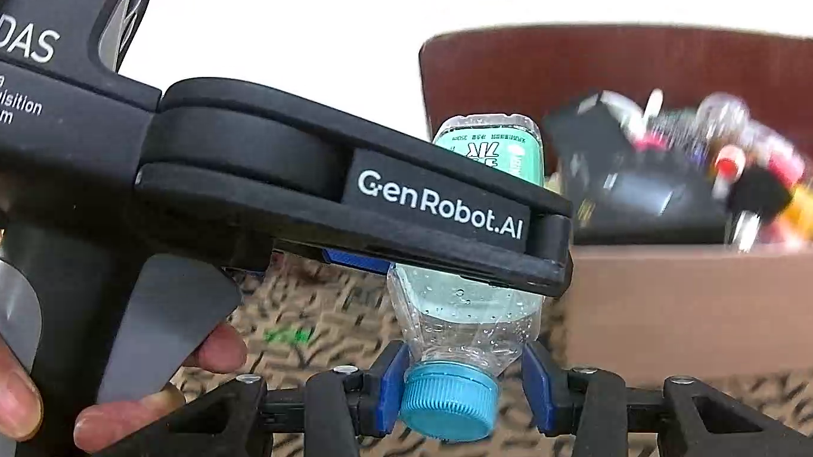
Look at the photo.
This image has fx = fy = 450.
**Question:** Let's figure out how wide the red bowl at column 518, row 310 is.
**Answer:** no red bowl in this image

